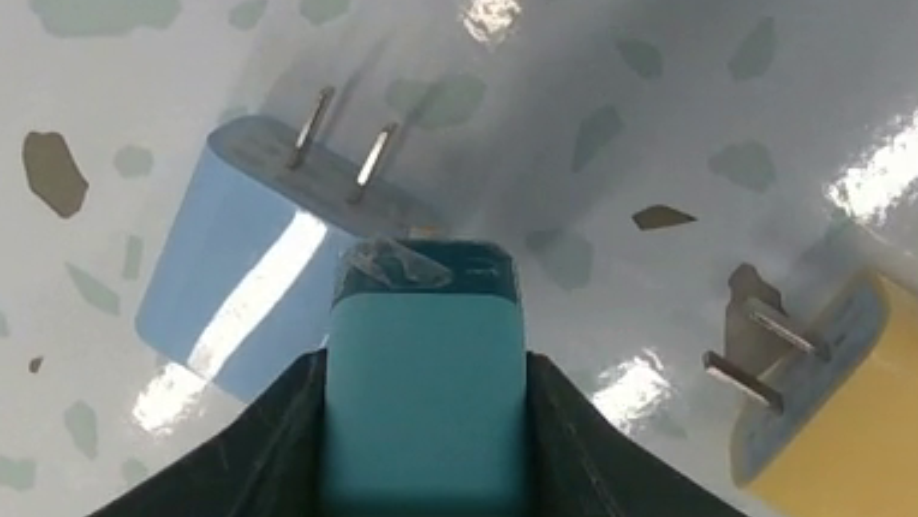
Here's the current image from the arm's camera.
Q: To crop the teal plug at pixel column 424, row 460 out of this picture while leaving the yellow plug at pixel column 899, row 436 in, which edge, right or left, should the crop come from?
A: left
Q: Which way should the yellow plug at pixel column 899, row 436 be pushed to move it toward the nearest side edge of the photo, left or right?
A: right
